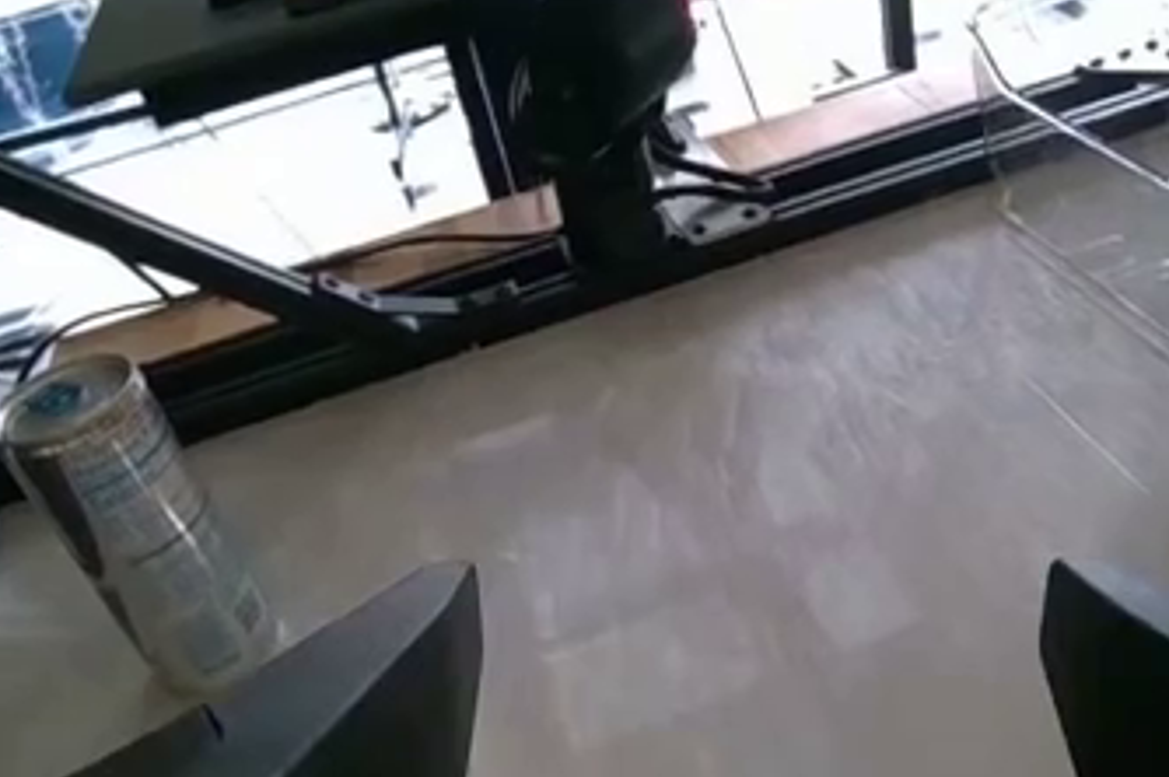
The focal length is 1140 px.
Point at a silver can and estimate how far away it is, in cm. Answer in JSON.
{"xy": [82, 432], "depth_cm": 38.4}
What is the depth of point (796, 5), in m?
3.23
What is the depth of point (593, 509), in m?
0.51
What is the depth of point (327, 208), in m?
2.73
